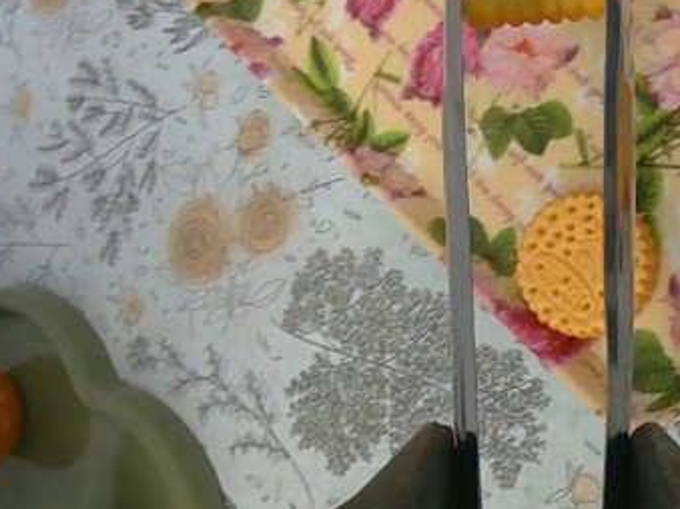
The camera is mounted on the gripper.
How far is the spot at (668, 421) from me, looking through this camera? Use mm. 246 millimeters.
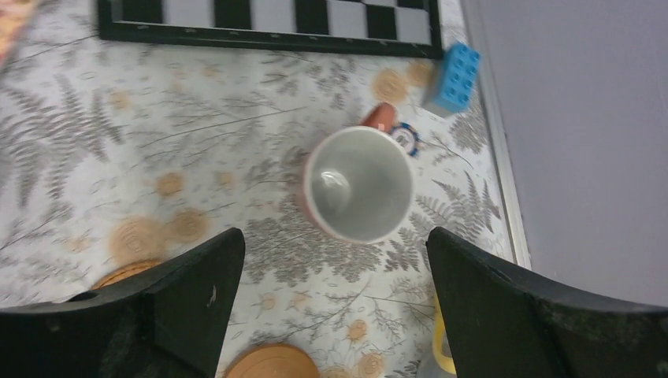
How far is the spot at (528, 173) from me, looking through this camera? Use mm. 425 millimeters.
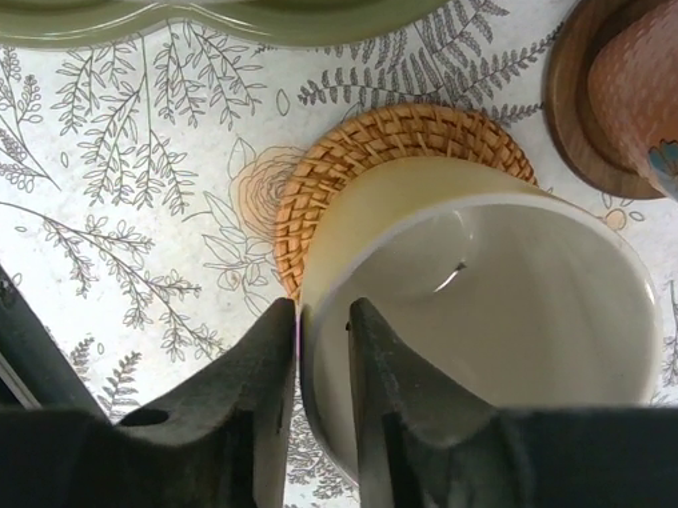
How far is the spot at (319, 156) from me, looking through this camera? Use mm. 204 millimeters.
